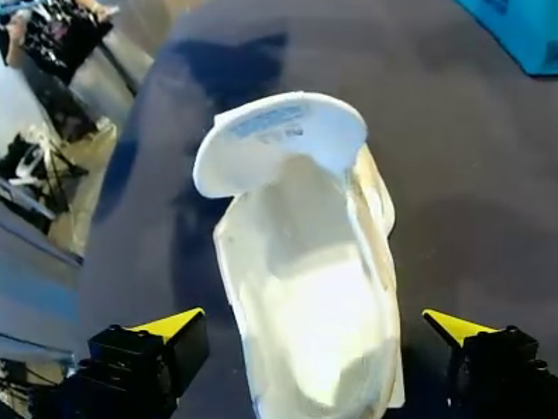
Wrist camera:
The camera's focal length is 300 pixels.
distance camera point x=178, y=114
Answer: 16.6 inches
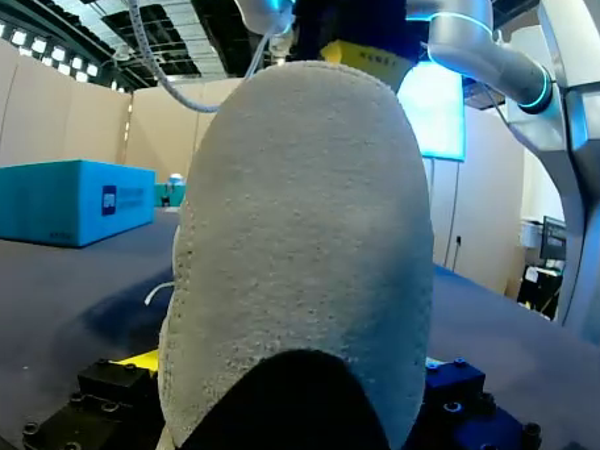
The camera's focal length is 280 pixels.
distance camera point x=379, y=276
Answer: 2.7 inches
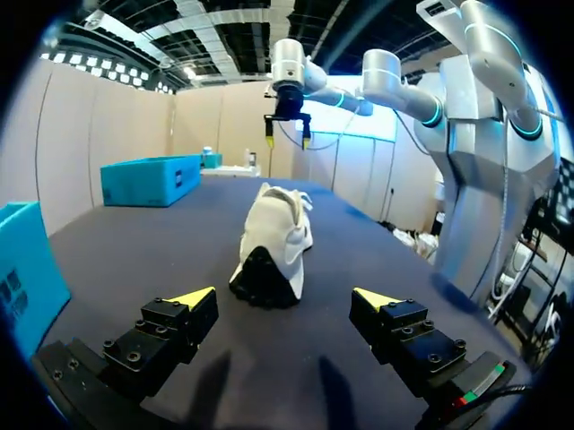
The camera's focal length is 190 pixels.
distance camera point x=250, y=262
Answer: 7.3 inches
